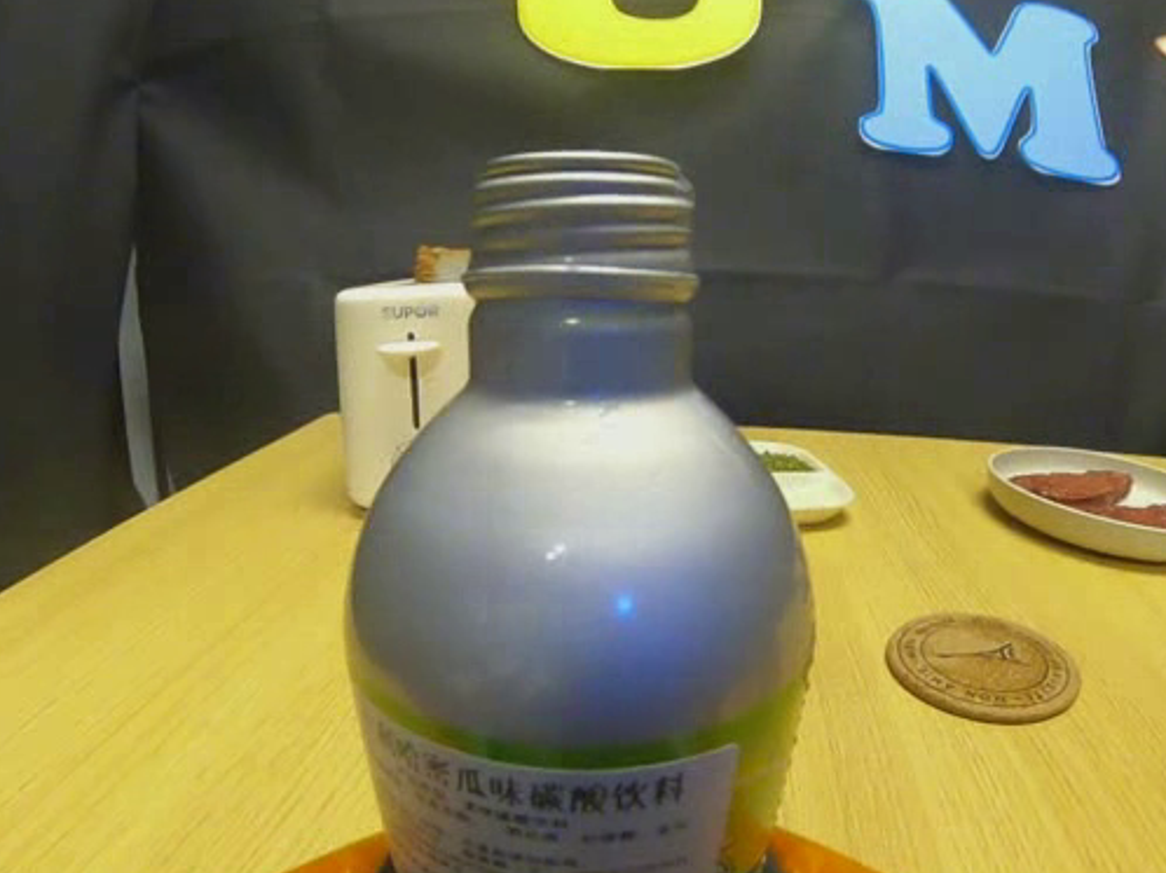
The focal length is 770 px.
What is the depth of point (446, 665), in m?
0.082
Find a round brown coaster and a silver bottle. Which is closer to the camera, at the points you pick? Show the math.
Round brown coaster: pixel (982, 670), depth ~ 29.1 cm
Silver bottle: pixel (581, 605), depth ~ 8.0 cm
Depths: 8.0 < 29.1
Closer: silver bottle
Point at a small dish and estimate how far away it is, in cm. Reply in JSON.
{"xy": [808, 480], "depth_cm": 49.9}
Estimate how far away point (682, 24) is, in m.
0.641
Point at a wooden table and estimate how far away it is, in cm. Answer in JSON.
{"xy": [47, 768], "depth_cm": 21.6}
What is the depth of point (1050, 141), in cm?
65.1
